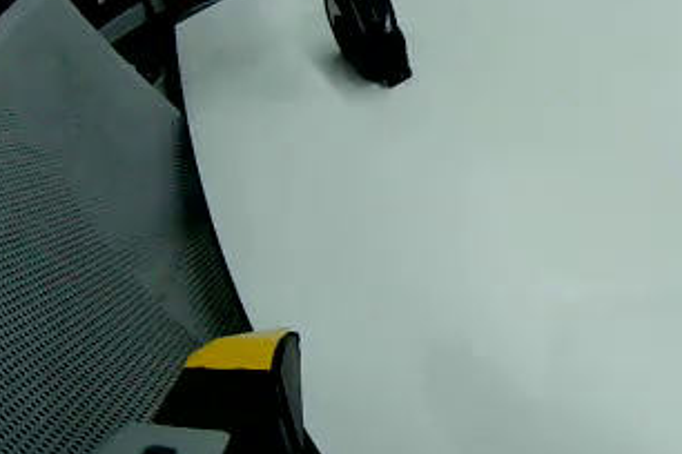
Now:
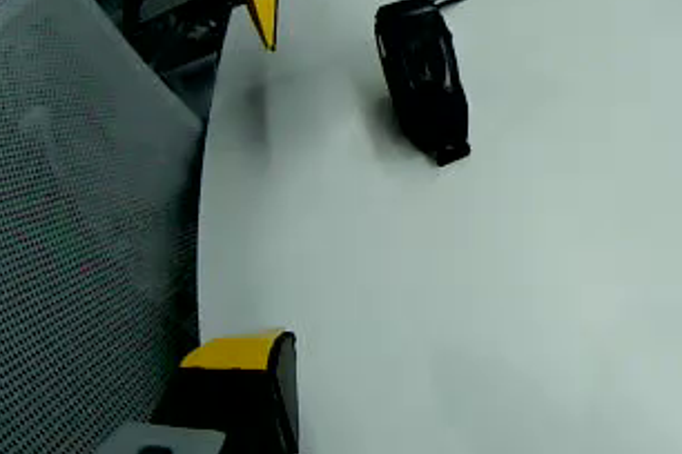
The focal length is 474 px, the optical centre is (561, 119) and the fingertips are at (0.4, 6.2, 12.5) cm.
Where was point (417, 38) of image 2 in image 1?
out of view
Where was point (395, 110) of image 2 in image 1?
[347, 59]
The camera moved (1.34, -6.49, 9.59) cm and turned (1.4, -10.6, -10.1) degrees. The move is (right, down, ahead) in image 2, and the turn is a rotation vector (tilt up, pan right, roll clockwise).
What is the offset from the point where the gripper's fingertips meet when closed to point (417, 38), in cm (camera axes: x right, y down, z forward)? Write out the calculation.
In image 1: out of view, so can't triangulate
Depth ≈ 28.2 cm
Right of the camera ≈ -9.0 cm
Down from the camera ≈ -5.0 cm
From the fingertips = (right, down, depth) − fingertips = (-9.0, -5.0, 28.2) − (0.4, 6.2, 12.5) = (-9.4, -11.2, 15.7) cm
Between the fingers? no
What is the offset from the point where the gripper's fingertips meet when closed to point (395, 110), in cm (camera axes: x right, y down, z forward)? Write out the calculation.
In image 1: (347, 59)
Lens distortion: too large to triangulate
Depth ≈ 32.9 cm
Right of the camera ≈ -12.1 cm
Down from the camera ≈ -0.7 cm
From the fingertips = (right, down, depth) − fingertips = (-12.1, -0.7, 32.9) − (0.4, 6.2, 12.5) = (-12.5, -6.9, 20.4) cm
Between the fingers? no
